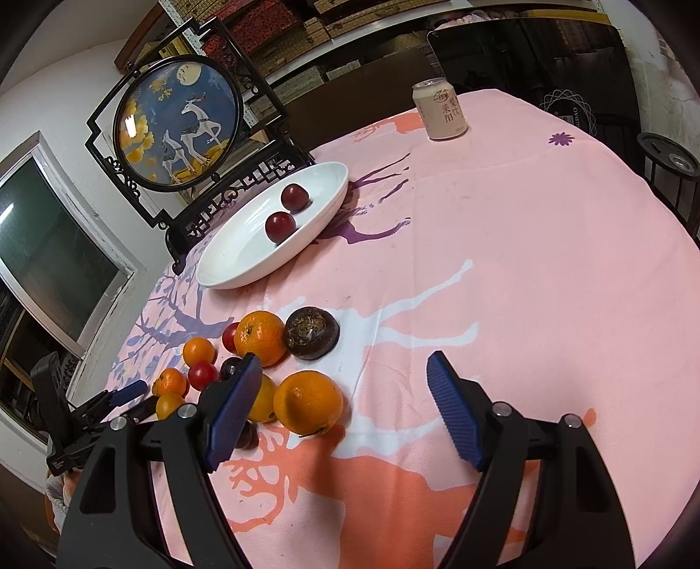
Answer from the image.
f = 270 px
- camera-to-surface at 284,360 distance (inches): 8.1
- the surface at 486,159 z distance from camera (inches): 9.8
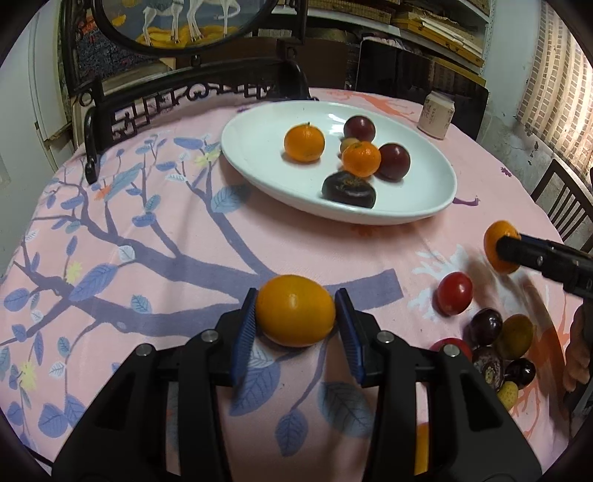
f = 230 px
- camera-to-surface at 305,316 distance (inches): 3.8
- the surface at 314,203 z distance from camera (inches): 5.5
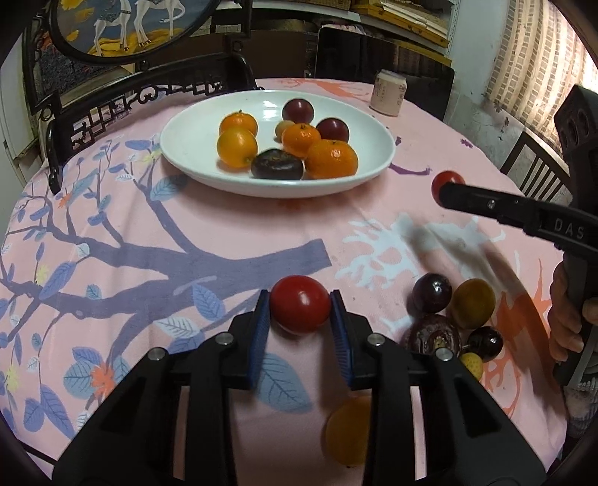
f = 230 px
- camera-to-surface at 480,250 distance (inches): 7.1
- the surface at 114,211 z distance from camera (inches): 6.3
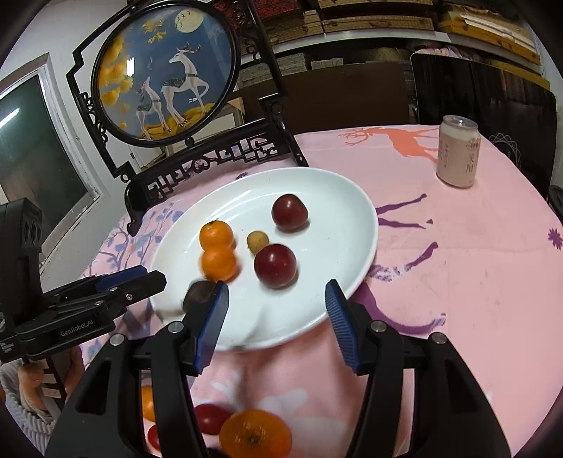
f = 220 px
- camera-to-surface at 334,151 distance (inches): 14.9
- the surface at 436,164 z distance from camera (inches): 10.6
